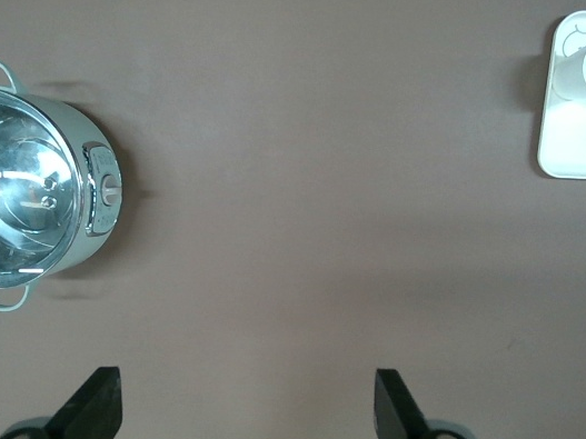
[request] Depth reading at the spot at x=456, y=293 (centimeters)? A rough figure will do.
[reply] 65
[request] What's the depth of the spot at x=454, y=259 in this frame (centimeters)? A rough figure will do.
[reply] 64
[request] If I'm looking through this camera, how far away is the spot at x=219, y=60 (centimeters)? A rough figure will do.
[reply] 61
[request] What depth would a depth sensor at the camera report for the spot at x=207, y=290 (centimeters)? A rough figure will do.
[reply] 65
